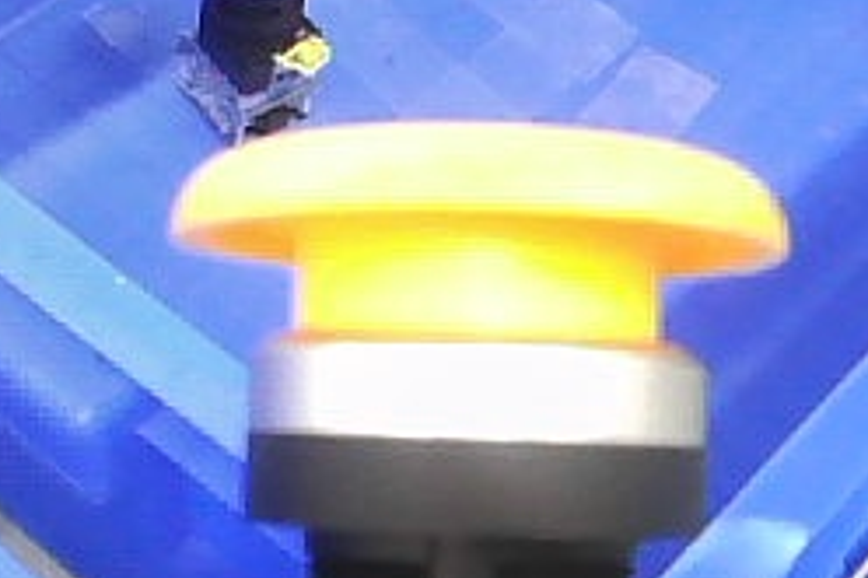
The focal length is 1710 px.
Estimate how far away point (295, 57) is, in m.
0.513
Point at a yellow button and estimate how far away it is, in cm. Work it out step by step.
Position in the image: (421, 232)
Opposite edges: (173, 225), (785, 237)
Size in the image = sqrt((785 - 173)^2 + (237 - 225)^2) = 612 px
Physical size: about 3.9 cm
Depth = focal length * physical size / size in the image = 1710 * 3.9 / 612 = 10.9 cm
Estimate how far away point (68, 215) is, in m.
0.512
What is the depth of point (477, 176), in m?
0.099
